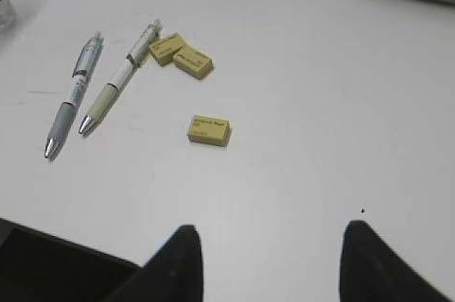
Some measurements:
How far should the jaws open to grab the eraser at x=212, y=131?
0.9 inches

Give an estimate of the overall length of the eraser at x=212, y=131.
1.3 inches

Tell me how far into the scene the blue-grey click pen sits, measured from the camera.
16.7 inches

